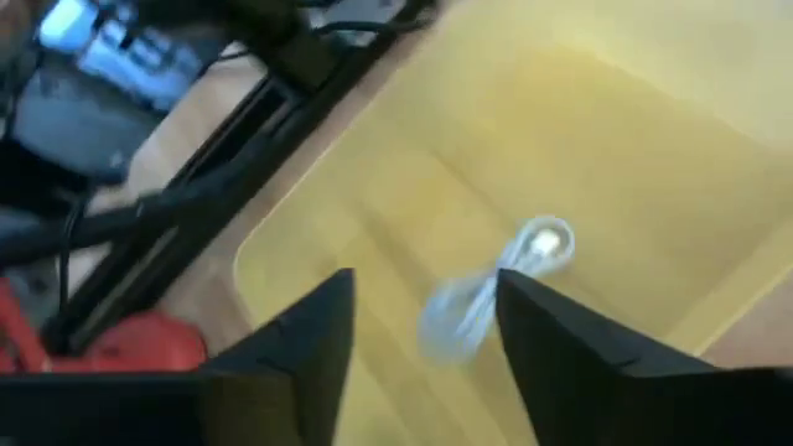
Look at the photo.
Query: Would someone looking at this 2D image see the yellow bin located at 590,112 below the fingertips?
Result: No.
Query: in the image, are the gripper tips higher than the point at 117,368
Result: Yes.
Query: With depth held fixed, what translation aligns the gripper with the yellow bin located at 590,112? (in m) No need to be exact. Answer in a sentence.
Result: To aim the arm at the yellow bin located at 590,112, jog it 0.11 meters right and 0.03 meters up.
